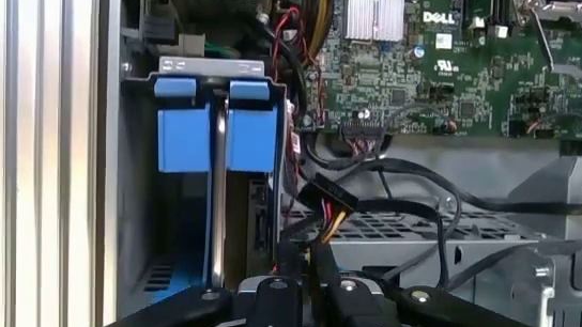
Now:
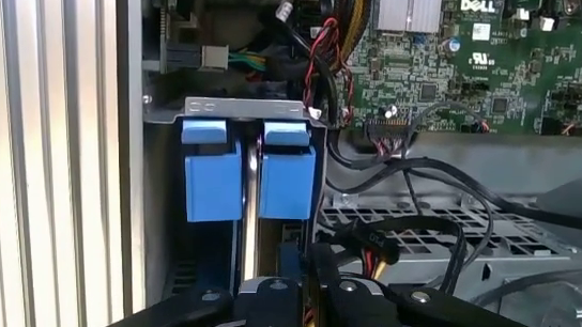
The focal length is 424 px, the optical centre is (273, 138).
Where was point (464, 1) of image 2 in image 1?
[426, 14]
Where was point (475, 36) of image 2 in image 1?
[438, 45]
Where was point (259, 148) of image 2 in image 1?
[226, 107]
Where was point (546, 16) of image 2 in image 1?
[500, 25]
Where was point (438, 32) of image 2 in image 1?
[403, 41]
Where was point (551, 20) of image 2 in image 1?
[505, 28]
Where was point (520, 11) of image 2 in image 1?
[476, 19]
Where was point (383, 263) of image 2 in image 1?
[343, 213]
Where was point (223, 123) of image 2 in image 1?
[193, 81]
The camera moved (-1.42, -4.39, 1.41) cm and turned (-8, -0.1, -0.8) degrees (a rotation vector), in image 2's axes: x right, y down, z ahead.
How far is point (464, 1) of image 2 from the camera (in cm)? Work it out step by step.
Same point in image 1: (426, 14)
Lens distortion: small
With the camera's turn undone = (426, 14) rotated by (8, 0.1, 0.8) degrees = (437, -51)
Disparity in y = -51 - 1 = -52 px
Pixels from centre = -51 - 138 = -189 px
Depth = (focal length * move down - pixels from centre * move ahead) / disparity = (424 * (-4.39) - (-189) * 1.41) / (-52) = (-1861.36 - (-266.49)) / (-52) = -1594.87 / (-52) = 30.7 cm
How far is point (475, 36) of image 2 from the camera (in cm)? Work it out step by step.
Same point in image 1: (438, 45)
Lens distortion: small
With the camera's turn undone = (438, 45) rotated by (8, 0.1, 0.8) degrees = (447, -17)
Disparity in y = -17 - 36 = -53 px
Pixels from centre = -17 - 138 = -155 px
Depth = (focal length * move down - pixels from centre * move ahead) / disparity = (424 * (-4.39) - (-155) * 1.41) / (-53) = (-1861.36 - (-218.55)) / (-53) = -1642.81 / (-53) = 31.0 cm
